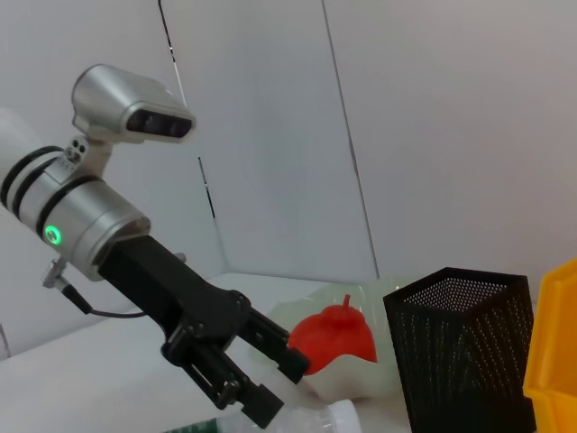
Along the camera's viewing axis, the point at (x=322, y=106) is 770 mm out.
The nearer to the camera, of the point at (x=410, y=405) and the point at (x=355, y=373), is the point at (x=410, y=405).
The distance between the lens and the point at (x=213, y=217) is 1077 mm.
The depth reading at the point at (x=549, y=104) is 536 mm.
